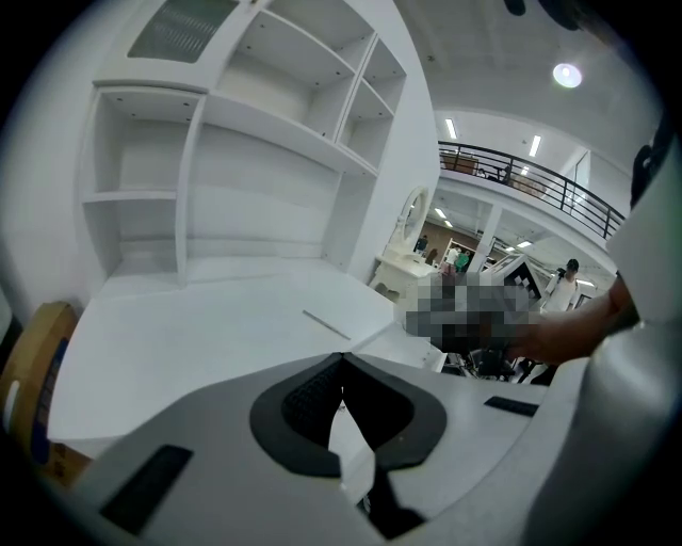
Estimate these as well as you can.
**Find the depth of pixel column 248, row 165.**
51.7 cm.

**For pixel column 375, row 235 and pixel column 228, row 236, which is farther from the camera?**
Pixel column 375, row 235.

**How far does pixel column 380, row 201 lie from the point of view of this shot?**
117.8 cm.

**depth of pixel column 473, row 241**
388.5 cm.

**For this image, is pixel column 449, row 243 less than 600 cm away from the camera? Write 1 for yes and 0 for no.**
1

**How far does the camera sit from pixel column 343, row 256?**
86.6 cm.

